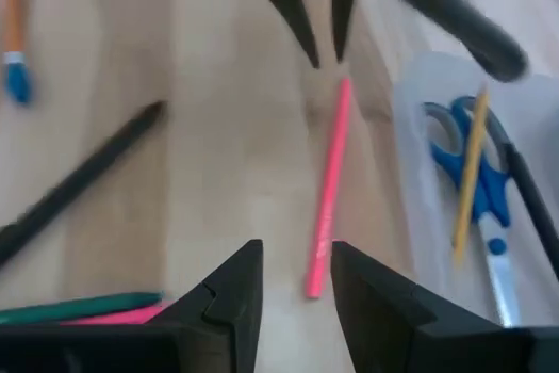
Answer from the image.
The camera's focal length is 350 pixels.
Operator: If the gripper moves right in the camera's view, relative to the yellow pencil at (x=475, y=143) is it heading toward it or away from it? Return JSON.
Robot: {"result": "toward it"}
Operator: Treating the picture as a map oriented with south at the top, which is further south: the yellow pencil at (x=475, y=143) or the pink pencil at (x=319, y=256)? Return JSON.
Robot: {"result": "the yellow pencil"}
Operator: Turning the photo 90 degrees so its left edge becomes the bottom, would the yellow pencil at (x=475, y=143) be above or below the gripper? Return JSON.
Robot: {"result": "above"}
